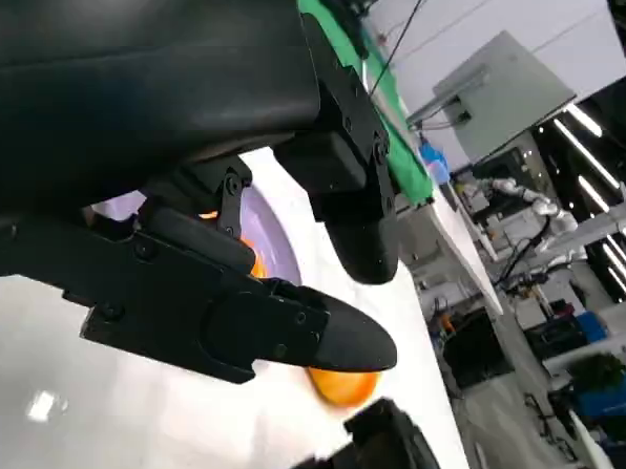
The spot at (266, 467) lies at roughly 0.29m from the camera.
Of the spot at (512, 450) and the spot at (522, 259), the one sitting further away is the spot at (512, 450).
The spot at (549, 78) appears at a camera distance of 1.28m.
From the camera, the spot at (585, 331) is more distant than the spot at (417, 64) by 2.57m.
